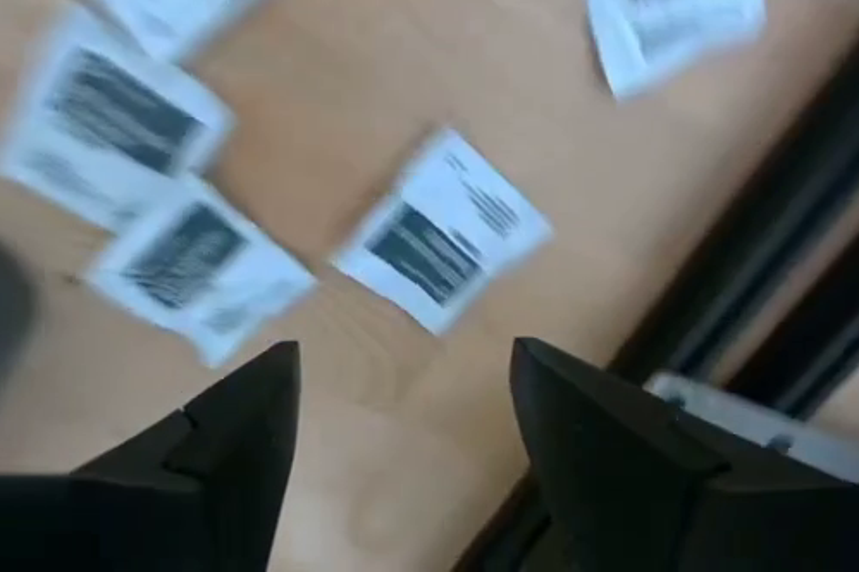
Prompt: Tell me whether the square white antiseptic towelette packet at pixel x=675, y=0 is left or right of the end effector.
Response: Right.

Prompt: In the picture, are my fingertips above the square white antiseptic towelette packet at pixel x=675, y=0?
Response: No.

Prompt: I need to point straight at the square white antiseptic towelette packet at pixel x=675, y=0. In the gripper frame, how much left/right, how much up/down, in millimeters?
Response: Right by 84 millimeters, up by 72 millimeters.

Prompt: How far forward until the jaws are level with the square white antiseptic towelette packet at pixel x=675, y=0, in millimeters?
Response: About 82 millimeters.

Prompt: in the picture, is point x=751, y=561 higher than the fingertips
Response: No.

